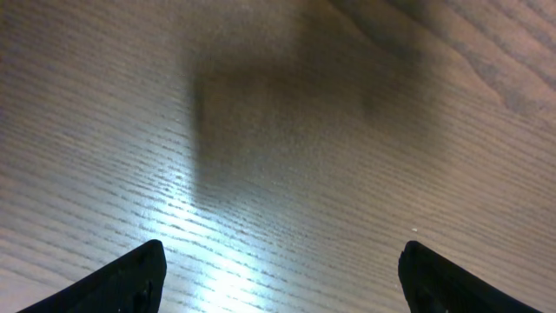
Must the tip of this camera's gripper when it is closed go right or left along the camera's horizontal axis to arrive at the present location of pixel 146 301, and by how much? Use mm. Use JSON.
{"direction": "left", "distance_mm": 41}

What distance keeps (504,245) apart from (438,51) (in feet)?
0.416

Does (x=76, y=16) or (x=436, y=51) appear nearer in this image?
(x=76, y=16)

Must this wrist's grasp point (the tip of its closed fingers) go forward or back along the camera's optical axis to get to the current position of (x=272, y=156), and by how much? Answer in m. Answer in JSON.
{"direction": "forward", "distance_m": 0.053}

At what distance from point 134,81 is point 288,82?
0.246 feet

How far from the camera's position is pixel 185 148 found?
143mm

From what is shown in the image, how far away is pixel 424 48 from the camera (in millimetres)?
146

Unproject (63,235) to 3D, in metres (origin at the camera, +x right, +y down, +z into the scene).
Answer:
(-0.112, 0.040, 0.145)

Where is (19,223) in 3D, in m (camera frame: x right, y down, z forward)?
(-0.132, 0.033, 0.141)

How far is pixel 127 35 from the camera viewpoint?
13.1 cm

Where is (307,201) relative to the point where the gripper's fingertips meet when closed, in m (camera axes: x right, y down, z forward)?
(0.016, -0.010, 0.060)

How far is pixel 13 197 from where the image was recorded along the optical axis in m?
0.139

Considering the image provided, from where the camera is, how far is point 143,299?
3.37 inches

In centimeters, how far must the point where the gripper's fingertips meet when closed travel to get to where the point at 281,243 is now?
6.5

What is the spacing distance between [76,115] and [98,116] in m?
0.010

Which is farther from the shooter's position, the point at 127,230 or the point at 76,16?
the point at 127,230

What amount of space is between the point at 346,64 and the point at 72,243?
0.169 metres

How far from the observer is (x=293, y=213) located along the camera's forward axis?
15.5 cm

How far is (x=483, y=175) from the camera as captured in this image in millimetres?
163

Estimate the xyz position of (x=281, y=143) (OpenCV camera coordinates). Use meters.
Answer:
(0.001, -0.007, 0.148)

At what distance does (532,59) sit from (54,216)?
0.268 meters

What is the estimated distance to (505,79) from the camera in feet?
0.505

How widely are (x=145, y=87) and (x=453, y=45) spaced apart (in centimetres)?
15.9

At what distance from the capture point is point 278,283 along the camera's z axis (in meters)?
0.162
